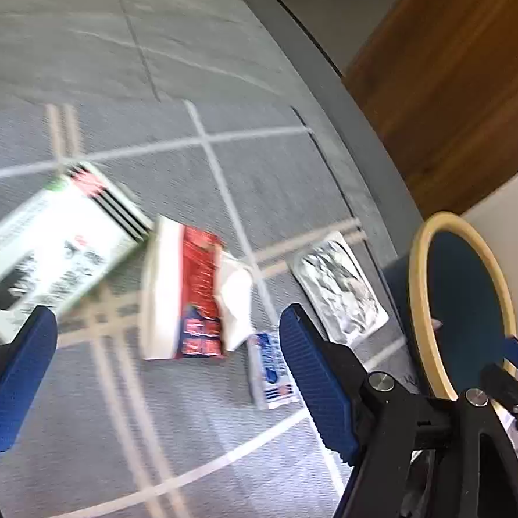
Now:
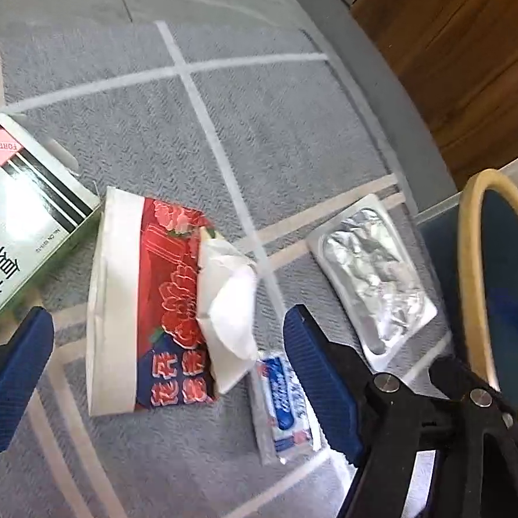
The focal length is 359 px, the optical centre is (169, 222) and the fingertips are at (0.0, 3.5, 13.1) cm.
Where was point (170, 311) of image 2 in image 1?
[197, 294]
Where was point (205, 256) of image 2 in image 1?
[220, 263]
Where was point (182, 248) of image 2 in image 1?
[205, 257]
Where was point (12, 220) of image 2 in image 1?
[97, 231]
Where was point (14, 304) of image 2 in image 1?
[93, 288]
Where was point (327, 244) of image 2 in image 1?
[301, 264]
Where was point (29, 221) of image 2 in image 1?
[108, 233]
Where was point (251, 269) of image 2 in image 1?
[249, 276]
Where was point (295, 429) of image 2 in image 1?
[279, 384]
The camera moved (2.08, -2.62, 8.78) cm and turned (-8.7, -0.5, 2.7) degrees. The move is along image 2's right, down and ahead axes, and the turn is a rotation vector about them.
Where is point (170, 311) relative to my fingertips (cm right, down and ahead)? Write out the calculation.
Match in image 1: (197, 294)
Lens distortion: small
With the camera's turn undone = (197, 294) rotated by (8.7, 0.5, -2.7) degrees = (202, 237)
Parallax in y = 237 − 311 = -74 px
Pixels from centre = 237 − 222 = 15 px
Depth = (focal length × move down − pixels from centre × move ahead) / parallax = (359 × (-2.62) − 15 × 8.78) / (-74) = (-940.58 − 131.7) / (-74) = -1072.28 / (-74) = 14.5 cm
Right of the camera = (x − centre x) × depth / focal length = (170 − 169) × 14.5 / 359 = 0.0 cm
Down from the camera = (y − centre y) × depth / focal length = (311 − 222) × 14.5 / 359 = 3.6 cm
From the fingertips = (right, down, depth) − fingertips = (0.0, 3.6, 14.5) − (0.0, 3.5, 13.1) = (0.0, 0.1, 1.4) cm
Between the fingers? maybe
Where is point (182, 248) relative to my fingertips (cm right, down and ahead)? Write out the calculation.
Match in image 1: (205, 257)
Lens distortion: small
With the camera's turn undone = (205, 257) rotated by (8.7, 0.5, -2.7) degrees = (208, 201)
Parallax in y = 201 − 248 = -47 px
Pixels from centre = 201 − 222 = -21 px
Depth = (focal length × move down − pixels from centre × move ahead) / parallax = (359 × (-2.62) − (-21) × 8.78) / (-47) = (-940.58 − (-184.38)) / (-47) = -756.2 / (-47) = 16.1 cm
Right of the camera = (x − centre x) × depth / focal length = (182 − 169) × 16.1 / 359 = 0.6 cm
Down from the camera = (y − centre y) × depth / focal length = (248 − 222) × 16.1 / 359 = 1.2 cm
From the fingertips = (right, down, depth) − fingertips = (0.6, 1.2, 16.1) − (0.0, 3.5, 13.1) = (0.6, -2.3, 3.0) cm
Between the fingers? no
